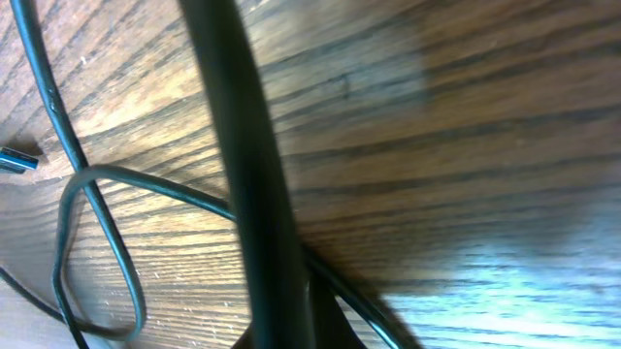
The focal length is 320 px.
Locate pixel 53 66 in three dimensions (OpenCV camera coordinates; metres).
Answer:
(-0.080, -0.033, 0.098)

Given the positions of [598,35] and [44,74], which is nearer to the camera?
[598,35]

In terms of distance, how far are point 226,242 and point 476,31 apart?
89 millimetres

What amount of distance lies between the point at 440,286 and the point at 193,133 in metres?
0.077

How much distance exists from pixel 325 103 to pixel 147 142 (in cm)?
6.1

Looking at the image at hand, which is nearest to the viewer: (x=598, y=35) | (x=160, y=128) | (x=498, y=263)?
(x=598, y=35)

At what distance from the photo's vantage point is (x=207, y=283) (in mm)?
120

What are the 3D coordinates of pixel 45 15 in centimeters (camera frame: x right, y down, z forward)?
(-7.6, -4.5, 9.0)

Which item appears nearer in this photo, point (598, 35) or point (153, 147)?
point (598, 35)

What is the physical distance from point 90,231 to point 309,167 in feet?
0.385

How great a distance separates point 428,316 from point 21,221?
200mm

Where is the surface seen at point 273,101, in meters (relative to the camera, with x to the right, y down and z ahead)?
(-0.008, -0.017, 0.073)

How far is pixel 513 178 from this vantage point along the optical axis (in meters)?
0.061

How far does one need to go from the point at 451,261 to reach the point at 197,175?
7.4 centimetres

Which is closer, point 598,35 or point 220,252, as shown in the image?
point 598,35

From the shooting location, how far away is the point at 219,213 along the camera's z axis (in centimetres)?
9.7

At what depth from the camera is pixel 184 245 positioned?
0.376 ft

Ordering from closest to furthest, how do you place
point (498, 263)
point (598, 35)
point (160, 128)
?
point (598, 35), point (498, 263), point (160, 128)

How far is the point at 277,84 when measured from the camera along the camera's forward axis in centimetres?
7.1

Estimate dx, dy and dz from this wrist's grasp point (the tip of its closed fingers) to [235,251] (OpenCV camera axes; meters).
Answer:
(-0.024, -0.009, 0.010)

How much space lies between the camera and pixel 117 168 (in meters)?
0.109

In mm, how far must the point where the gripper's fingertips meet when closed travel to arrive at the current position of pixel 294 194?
31

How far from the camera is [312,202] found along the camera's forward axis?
8.2 cm

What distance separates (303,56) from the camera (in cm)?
6.6

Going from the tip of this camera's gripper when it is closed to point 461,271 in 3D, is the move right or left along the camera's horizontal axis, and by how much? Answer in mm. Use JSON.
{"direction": "right", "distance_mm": 37}

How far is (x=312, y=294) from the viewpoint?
0.257 ft

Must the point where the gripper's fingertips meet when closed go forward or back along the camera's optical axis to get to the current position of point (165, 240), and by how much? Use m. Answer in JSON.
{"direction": "forward", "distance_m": 0.024}
